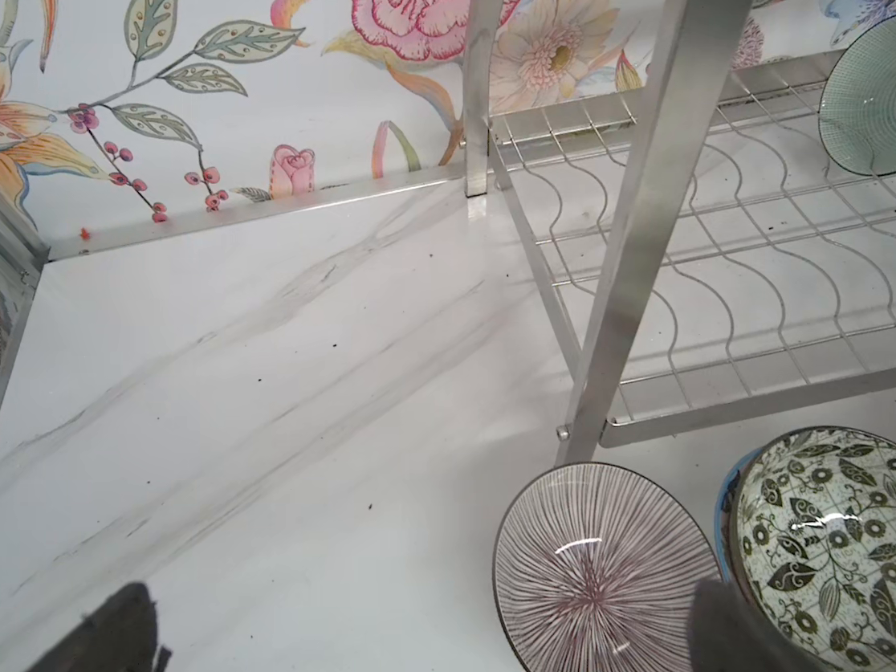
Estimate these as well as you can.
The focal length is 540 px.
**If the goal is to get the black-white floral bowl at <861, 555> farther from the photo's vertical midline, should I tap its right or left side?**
left

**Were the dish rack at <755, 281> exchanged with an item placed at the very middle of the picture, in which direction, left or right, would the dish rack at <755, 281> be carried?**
left

